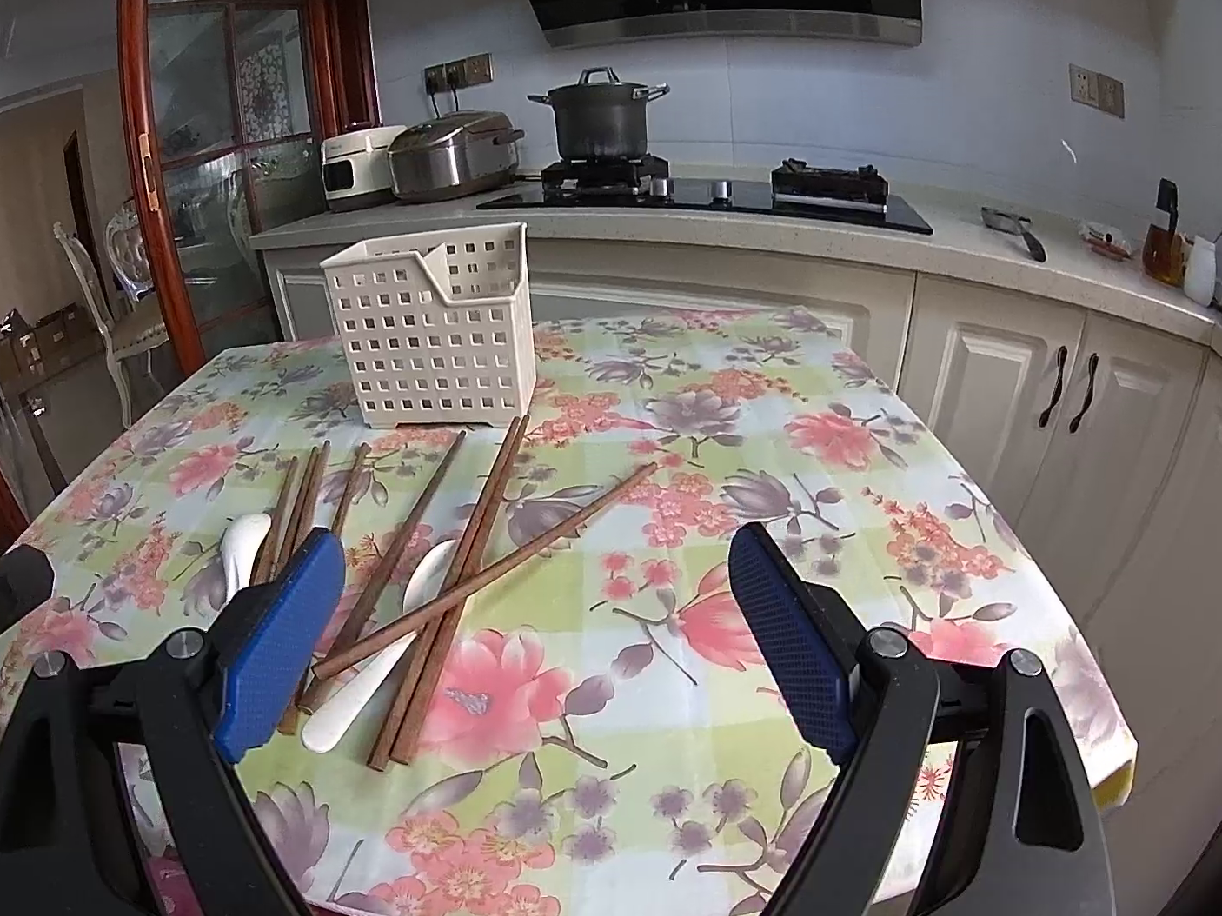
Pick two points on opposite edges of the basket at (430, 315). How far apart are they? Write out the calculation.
Real span ≈ 16.2 cm
Edges: (422, 233), (435, 422)
Span in pixels = √((435 - 422)² + (422 - 233)²) = 189 px
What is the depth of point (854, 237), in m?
0.599
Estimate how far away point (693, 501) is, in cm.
32.6
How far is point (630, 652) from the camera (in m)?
0.233
